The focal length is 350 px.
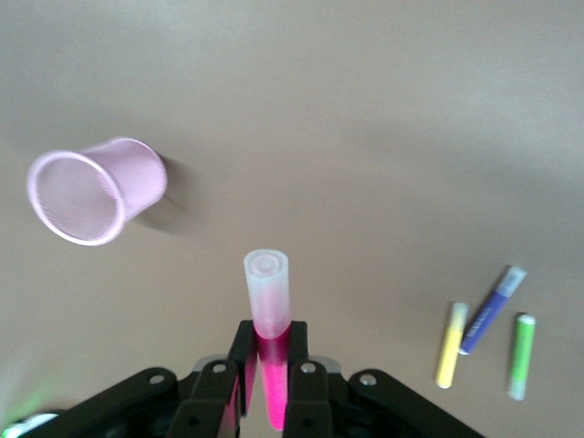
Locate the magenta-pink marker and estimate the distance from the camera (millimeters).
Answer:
(269, 347), 149 millimeters

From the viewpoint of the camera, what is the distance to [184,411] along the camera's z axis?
90 millimetres

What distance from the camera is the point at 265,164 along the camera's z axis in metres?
0.387

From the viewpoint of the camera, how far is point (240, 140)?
0.379 meters

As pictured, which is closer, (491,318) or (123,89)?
(123,89)

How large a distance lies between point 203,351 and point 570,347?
47.9 cm

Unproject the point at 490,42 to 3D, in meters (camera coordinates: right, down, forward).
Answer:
(0.180, -0.165, 0.321)

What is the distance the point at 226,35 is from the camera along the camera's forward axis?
0.341 meters

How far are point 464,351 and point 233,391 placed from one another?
1.391 ft

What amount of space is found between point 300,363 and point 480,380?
45.9 centimetres

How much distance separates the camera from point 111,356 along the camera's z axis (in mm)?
520

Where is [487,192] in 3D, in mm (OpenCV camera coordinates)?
(206, -32, 374)

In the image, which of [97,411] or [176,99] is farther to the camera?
[176,99]

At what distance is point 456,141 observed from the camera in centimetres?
35.8

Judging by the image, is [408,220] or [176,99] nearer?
[176,99]

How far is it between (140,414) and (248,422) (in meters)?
0.513

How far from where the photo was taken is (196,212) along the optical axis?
417 millimetres

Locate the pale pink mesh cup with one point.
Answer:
(92, 189)

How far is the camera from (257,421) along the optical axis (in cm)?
54.3
